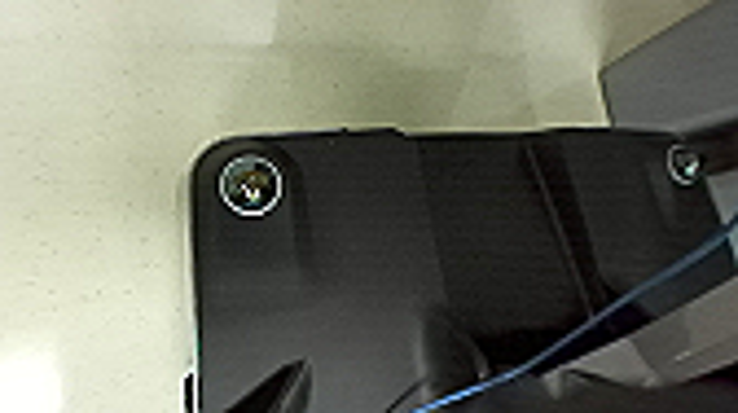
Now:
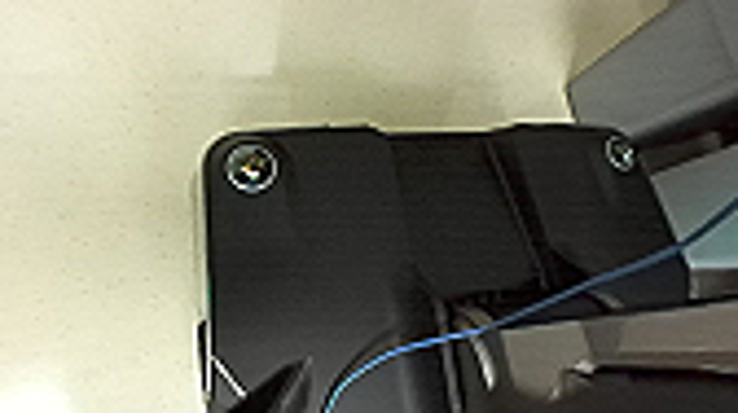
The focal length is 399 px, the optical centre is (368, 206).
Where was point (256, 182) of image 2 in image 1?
[257, 204]
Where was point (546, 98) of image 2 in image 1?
[579, 86]
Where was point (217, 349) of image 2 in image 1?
[204, 410]
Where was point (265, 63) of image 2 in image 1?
[265, 38]
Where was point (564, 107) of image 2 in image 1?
[598, 97]
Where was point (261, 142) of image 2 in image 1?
[263, 152]
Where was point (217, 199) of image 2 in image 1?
[206, 223]
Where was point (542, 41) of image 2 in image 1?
[576, 19]
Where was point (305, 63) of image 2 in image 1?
[311, 39]
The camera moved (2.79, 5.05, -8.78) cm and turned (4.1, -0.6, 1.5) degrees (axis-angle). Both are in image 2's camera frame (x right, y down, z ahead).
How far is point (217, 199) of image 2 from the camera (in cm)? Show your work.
Match in image 1: (206, 223)
Lens distortion: small
Corrected for the turn = (206, 223) rotated by (-4.1, 0.6, -1.5) degrees = (211, 256)
Disparity in y = 256 − 199 = 57 px
Pixels from centre = 256 − 206 = 50 px
Depth = (focal length × move down − pixels from centre × move ahead) / disparity = (399 × 5.05 − 50 × (-8.78)) / 57 = (2014.95 − (-439)) / 57 = 2453.95 / 57 = 43.1 cm
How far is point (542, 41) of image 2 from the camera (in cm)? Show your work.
Match in image 1: (576, 19)
Lens distortion: small
Corrected for the turn = (576, 19) rotated by (-4.1, 0.6, -1.5) degrees = (570, 47)
Disparity in x = 570 − 542 = 28 px
Pixels from centre = 570 − 368 = 202 px
Depth = (focal length × move right − pixels from centre × move ahead) / disparity = (399 × 2.79 − 202 × (-8.78)) / 28 = (1113.21 − (-1773.56)) / 28 = 2886.77 / 28 = 103.1 cm
